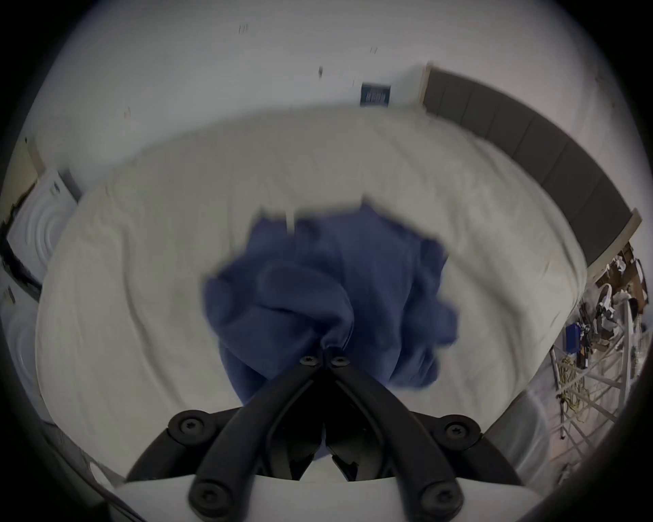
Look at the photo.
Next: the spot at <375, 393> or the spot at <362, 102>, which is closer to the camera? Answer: spot at <375, 393>
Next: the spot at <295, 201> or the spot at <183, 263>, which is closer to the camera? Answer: spot at <183, 263>
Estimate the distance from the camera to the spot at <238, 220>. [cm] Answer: 25
